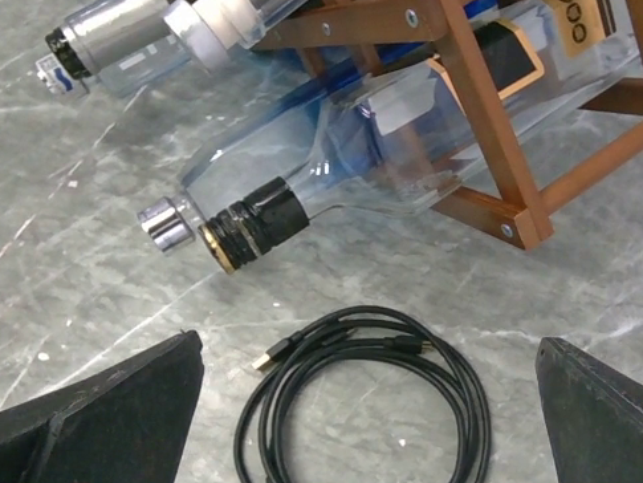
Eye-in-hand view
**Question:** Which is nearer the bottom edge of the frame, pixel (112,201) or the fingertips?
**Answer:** The fingertips.

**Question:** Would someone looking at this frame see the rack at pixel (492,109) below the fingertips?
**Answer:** No.

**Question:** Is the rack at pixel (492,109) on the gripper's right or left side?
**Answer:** Right.

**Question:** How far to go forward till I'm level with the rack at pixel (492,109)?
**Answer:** Approx. 13.1 centimetres.

